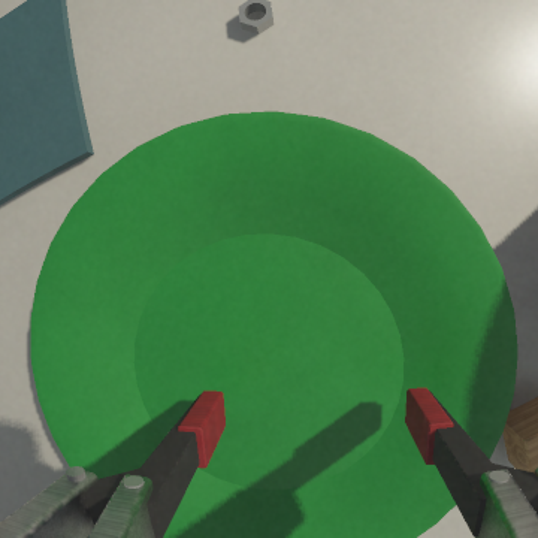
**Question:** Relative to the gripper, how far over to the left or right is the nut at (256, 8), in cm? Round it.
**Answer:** 2 cm left.

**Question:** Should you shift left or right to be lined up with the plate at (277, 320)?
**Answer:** Left.

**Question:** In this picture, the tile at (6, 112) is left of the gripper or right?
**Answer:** Left.

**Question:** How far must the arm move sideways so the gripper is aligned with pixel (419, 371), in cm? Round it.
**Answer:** 4 cm right.

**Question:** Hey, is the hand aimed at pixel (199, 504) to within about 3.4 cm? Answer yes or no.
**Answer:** No.

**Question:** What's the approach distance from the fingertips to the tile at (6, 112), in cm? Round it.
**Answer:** 1 cm.

